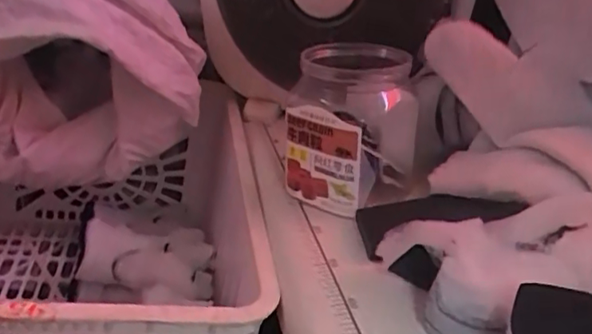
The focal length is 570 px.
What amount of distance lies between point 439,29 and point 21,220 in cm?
65.9

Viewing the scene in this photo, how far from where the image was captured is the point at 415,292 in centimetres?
40.6

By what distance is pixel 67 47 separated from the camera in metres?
0.64

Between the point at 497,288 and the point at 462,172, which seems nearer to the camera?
the point at 497,288

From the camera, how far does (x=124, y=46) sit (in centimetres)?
56.8

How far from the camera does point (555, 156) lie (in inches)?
18.10

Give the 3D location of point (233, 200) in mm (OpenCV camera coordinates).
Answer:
(-68, 37, 620)

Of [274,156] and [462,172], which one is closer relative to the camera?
[462,172]

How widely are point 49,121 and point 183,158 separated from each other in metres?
0.21

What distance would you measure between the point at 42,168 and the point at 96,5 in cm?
20.9

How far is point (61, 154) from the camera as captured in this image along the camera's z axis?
66.5 cm

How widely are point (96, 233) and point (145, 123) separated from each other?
0.470ft

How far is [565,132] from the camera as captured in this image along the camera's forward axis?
0.47 m

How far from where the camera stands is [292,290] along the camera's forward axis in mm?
426

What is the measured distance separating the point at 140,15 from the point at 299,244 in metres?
0.29

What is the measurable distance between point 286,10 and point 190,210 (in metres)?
0.37

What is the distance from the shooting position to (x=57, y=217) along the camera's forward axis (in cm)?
84.6

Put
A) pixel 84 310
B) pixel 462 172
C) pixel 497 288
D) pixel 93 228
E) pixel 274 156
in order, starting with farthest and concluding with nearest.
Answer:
pixel 93 228, pixel 274 156, pixel 462 172, pixel 84 310, pixel 497 288

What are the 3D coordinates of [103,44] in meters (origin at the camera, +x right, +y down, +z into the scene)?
(-0.186, -0.118, 0.552)

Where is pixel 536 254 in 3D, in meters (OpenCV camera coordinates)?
(0.146, 0.053, 0.348)

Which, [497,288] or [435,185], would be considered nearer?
[497,288]

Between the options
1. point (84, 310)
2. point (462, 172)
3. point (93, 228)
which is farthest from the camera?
point (93, 228)

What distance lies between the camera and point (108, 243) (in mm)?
666
